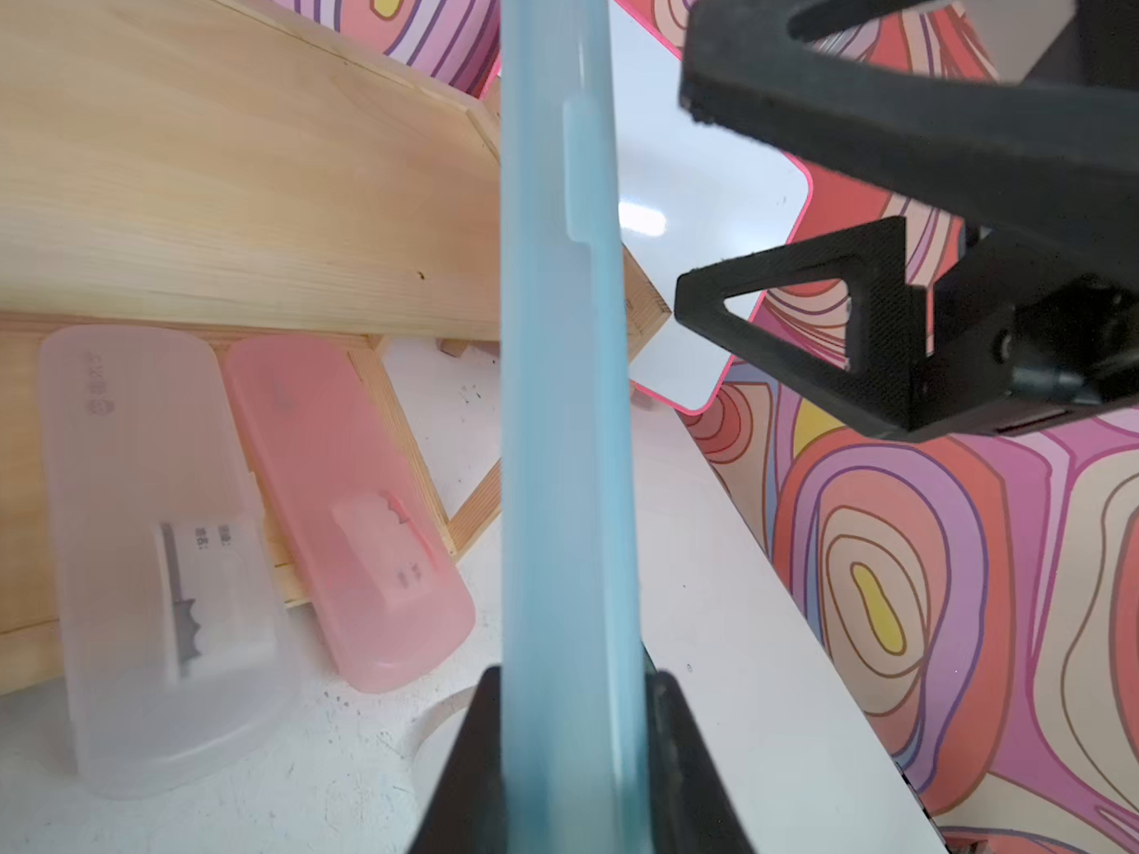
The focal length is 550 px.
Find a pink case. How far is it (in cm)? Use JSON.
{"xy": [395, 612], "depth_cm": 29.1}
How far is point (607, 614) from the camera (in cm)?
7.9
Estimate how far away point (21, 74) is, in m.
0.14
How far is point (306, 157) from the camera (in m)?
0.19
